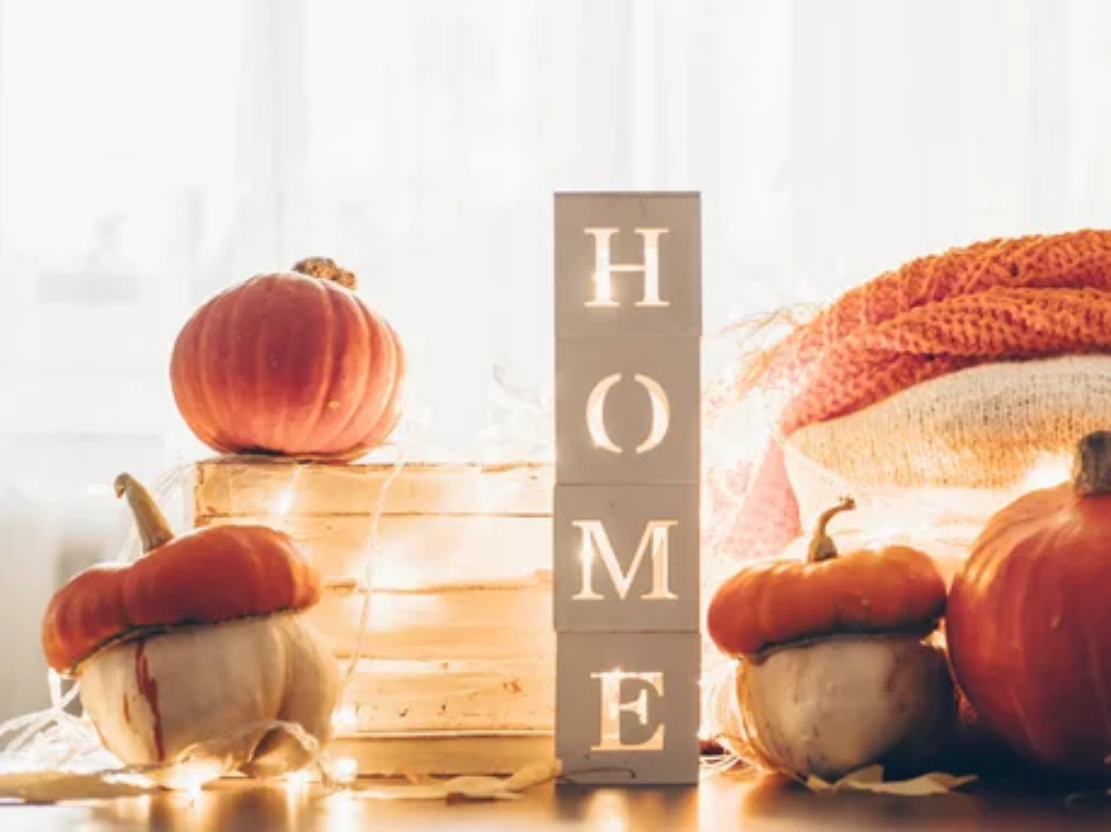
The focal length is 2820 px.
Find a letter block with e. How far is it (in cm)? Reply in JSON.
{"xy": [628, 707], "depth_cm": 125.7}
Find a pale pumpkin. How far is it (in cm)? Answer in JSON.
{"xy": [197, 649], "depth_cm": 123.8}
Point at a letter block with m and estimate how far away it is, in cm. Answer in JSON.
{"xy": [628, 557], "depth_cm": 125.5}
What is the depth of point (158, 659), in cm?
123.5
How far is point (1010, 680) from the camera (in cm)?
123.0
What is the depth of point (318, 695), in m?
1.270
